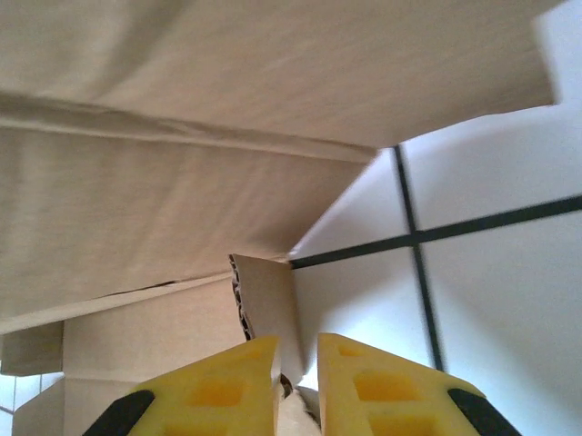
* **viewer distance to the surface at <194, 405> (centimeters):** 6
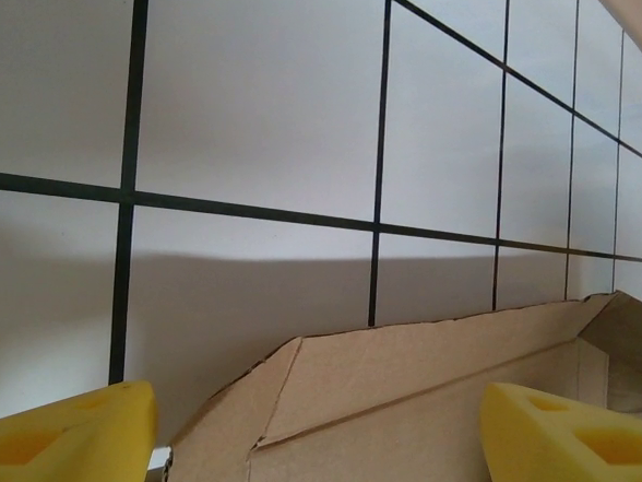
* **viewer distance to the surface at <293, 479> (centimeters):** 15
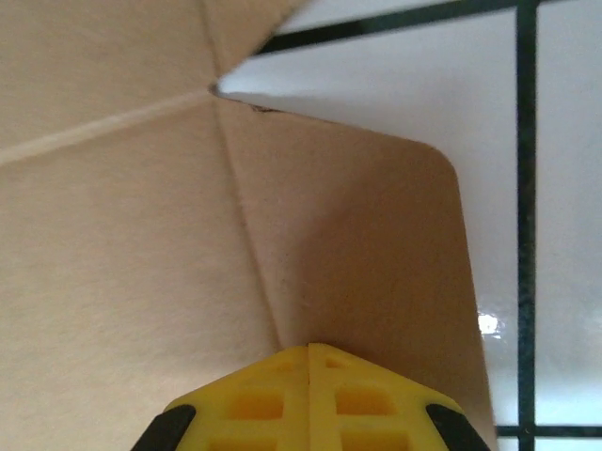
* **viewer distance to the surface at <95, 172> (centimeters):** 9
